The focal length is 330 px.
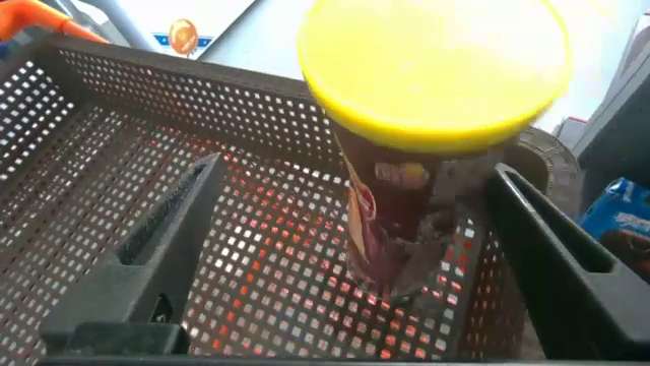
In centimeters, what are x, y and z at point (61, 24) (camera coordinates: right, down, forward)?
(-29.1, -17.9, 36.5)

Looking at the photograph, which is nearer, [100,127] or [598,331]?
[598,331]

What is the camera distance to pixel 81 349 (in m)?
0.060

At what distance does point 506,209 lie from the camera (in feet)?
0.347

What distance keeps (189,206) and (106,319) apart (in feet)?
0.127

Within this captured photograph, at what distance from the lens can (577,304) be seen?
0.248ft

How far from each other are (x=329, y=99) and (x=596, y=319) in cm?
7.8

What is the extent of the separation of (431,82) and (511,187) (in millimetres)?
45

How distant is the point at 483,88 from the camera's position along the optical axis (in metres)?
0.083

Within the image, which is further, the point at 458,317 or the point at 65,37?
the point at 65,37

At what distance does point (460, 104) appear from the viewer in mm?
81

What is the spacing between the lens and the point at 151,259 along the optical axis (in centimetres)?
8.0

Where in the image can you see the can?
[407,224]

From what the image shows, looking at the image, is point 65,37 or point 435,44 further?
point 65,37

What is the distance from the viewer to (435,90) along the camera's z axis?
8.4 cm

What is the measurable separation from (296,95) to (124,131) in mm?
250

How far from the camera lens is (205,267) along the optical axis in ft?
0.989

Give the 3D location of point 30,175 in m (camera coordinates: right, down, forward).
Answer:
(-0.342, -0.013, 0.385)
